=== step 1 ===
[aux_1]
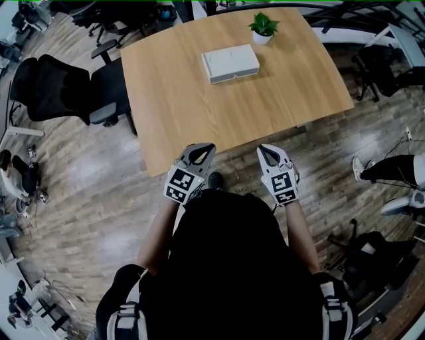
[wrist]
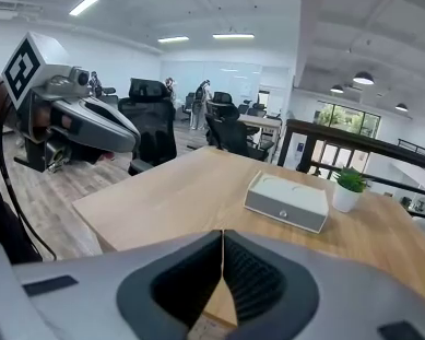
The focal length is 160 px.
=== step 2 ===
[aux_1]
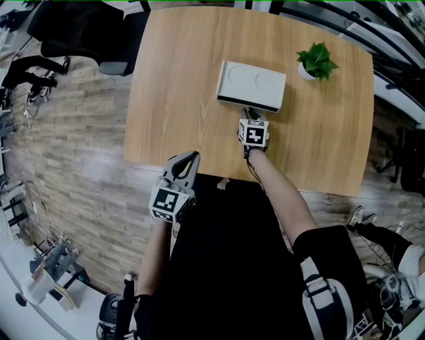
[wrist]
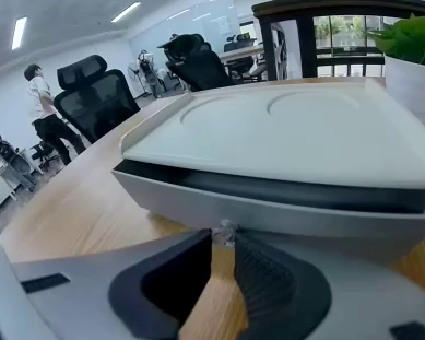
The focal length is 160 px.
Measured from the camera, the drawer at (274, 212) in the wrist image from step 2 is 0.3 feet away.
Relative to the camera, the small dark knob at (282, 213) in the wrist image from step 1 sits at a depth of 1.5 feet.
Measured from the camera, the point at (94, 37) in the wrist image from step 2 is 11.5 feet away.
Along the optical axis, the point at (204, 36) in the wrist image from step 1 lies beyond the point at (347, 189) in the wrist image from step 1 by 12.8 feet.
